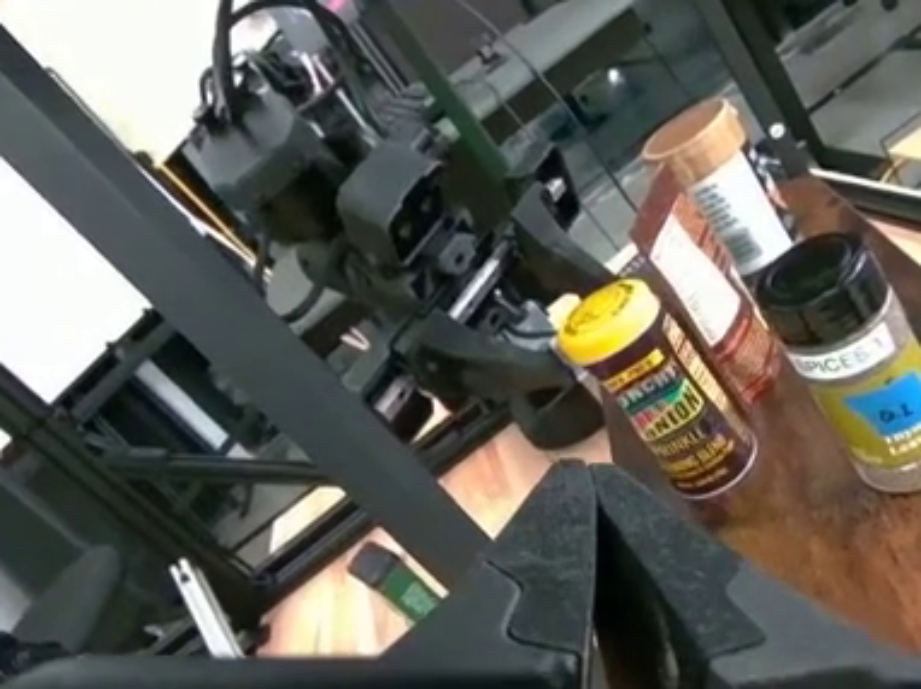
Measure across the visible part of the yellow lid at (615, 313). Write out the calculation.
Physical size ~ 4.9 cm
Edge pixels: (562, 354), (649, 289)
Apparent size = sqrt((649 - 562)**2 + (354 - 289)**2) = 109 px
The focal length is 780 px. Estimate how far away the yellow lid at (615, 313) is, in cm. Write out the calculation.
Distance from the camera = focal length * physical size / apparent size = 780 * 4.9 / 109 = 35.1 cm
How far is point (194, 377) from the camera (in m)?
3.399
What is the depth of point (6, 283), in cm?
270.9
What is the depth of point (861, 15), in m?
3.375
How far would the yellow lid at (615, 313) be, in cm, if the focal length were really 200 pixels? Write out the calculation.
Distance from the camera = focal length * physical size / apparent size = 200 * 4.9 / 109 = 9.0 cm
